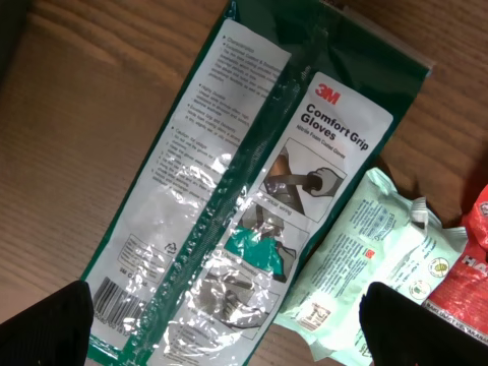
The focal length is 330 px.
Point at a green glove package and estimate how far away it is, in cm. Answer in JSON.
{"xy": [297, 95], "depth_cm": 21.1}
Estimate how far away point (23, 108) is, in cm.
23.6
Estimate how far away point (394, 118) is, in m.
0.218
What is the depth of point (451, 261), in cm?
20.9
